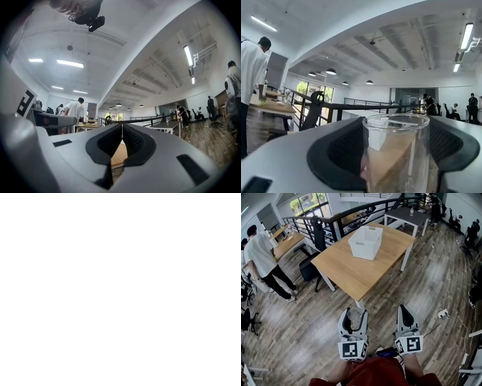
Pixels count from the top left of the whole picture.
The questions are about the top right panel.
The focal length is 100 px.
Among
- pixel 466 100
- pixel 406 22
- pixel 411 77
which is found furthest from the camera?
pixel 411 77

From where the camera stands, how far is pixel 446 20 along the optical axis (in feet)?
4.83

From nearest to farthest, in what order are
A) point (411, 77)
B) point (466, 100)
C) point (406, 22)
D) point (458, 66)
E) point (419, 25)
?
1. point (419, 25)
2. point (406, 22)
3. point (458, 66)
4. point (466, 100)
5. point (411, 77)

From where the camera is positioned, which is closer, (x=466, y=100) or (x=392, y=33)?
(x=392, y=33)

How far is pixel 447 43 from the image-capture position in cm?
244.6

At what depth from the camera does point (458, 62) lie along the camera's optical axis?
8.878 ft

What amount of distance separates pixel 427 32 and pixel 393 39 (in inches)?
59.05

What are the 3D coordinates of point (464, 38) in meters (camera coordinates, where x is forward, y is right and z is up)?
(1.319, 2.693, 1.431)

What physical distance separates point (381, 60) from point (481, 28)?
219.51 inches

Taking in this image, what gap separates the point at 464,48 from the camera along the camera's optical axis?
1.65 metres

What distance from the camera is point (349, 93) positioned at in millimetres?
9221

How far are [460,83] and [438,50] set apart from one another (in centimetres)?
300.7

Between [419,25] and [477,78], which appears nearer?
[419,25]

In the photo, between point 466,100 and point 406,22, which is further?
point 466,100

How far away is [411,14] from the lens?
0.79 metres

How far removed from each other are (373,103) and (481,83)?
25.068ft

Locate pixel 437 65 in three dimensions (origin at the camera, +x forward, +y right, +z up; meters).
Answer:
(4.563, 4.605, 1.751)

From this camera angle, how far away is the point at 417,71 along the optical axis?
590.6 centimetres

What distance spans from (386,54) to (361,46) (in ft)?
5.04

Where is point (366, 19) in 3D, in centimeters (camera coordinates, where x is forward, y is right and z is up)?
(111.2, -0.6, 105.5)

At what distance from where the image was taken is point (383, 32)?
3.03 meters

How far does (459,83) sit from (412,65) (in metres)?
3.40

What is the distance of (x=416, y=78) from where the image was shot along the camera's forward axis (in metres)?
6.02
